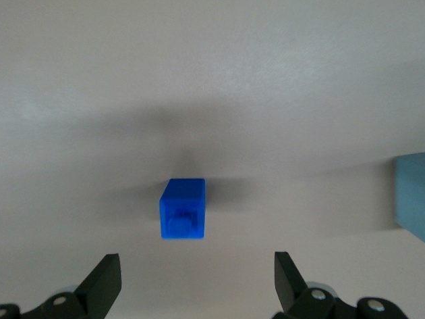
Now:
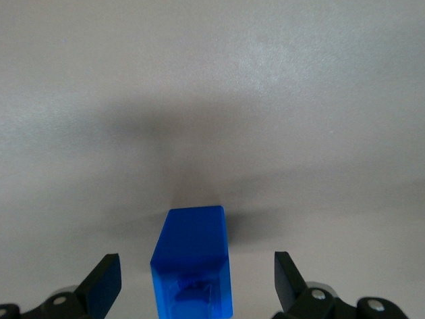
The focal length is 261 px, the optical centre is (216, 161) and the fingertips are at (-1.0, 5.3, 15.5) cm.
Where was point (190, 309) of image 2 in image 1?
[179, 225]
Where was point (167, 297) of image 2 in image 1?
[167, 217]
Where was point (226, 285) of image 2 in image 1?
[201, 217]
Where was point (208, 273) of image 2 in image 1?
[191, 208]
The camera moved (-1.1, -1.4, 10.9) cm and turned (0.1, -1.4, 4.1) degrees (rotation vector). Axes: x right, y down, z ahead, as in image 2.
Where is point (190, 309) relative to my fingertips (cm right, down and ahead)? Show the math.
Match in image 1: (179, 225)
Lens distortion: small
With the camera's turn undone = (179, 225) rotated by (-0.1, 1.4, -4.1) degrees = (190, 228)
Parallax in y = 228 - 309 = -81 px
Pixels from centre = 228 - 161 = 67 px
Depth = (focal length · move down - pixels from centre · move ahead) / parallax = (261 · (-1.4) - 67 · 10.9) / (-81) = (-365.4 - 730.3) / (-81) = -1095.7 / (-81) = 13.5 cm
Right of the camera = (x - centre x) · depth / focal length = (190 - 216) · 13.5 / 261 = -1.3 cm
Down from the camera = (y - centre y) · depth / focal length = (309 - 161) · 13.5 / 261 = 7.7 cm
From the fingertips = (right, down, depth) - fingertips = (-1.3, 7.7, 13.5) - (-1.0, 5.3, 15.5) = (-0.3, 2.4, -2.0) cm
Between the fingers? no
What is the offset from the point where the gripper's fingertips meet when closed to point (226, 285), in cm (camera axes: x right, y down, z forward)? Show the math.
Match in image 1: (201, 217)
Lens distortion: small
With the camera's turn undone = (201, 217) rotated by (-0.1, 1.4, -4.1) degrees = (211, 218)
Parallax in y = 218 - 285 = -67 px
Pixels from centre = 218 - 161 = 57 px
Depth = (focal length · move down - pixels from centre · move ahead) / parallax = (261 · (-1.4) - 57 · 10.9) / (-67) = (-365.4 - 621.3) / (-67) = -986.7 / (-67) = 14.7 cm
Right of the camera = (x - centre x) · depth / focal length = (226 - 216) · 14.7 / 261 = 0.6 cm
Down from the camera = (y - centre y) · depth / focal length = (285 - 161) · 14.7 / 261 = 7.0 cm
From the fingertips = (right, down, depth) - fingertips = (0.6, 7.0, 14.7) - (-1.0, 5.3, 15.5) = (1.6, 1.7, -0.8) cm
Between the fingers? maybe
